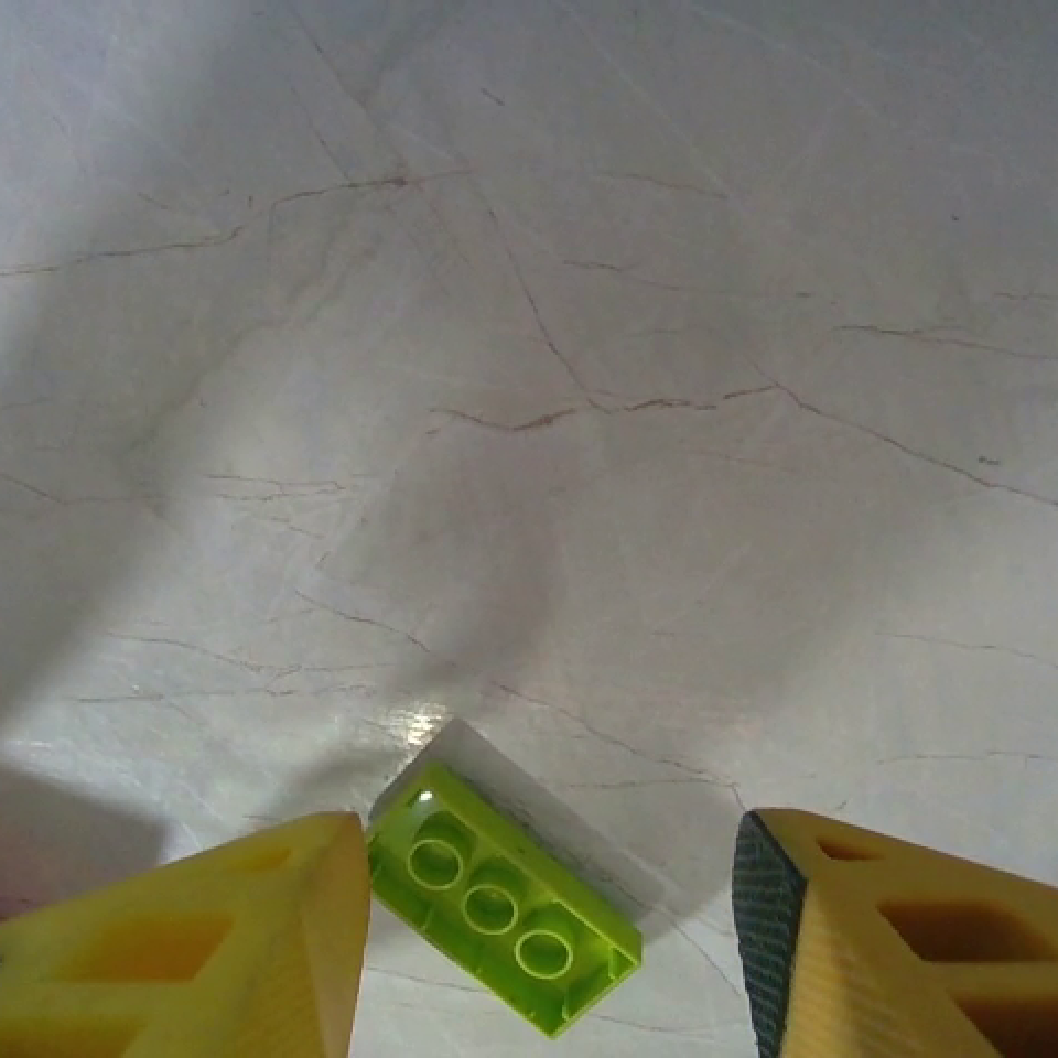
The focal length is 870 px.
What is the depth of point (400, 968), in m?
0.22
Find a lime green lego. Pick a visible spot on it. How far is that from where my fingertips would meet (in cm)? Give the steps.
Where the fingertips would meet: pixel (552, 858), depth ~ 9.3 cm
Lime green lego: pixel (463, 876), depth ~ 19.2 cm
Ahead = object depth - fingertip depth = 19.2 - 9.3 = 9.9 cm
Right of the fingertips ~ -1.8 cm
Down from the fingertips ~ 4.1 cm
Straight-line distance = sqrt(ahead**2 + right**2 + down**2) = sqrt(9.9**2 + (-1.8)**2 + 4.1**2) = 10.9 cm
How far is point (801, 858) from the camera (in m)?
0.08
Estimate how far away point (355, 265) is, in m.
0.17
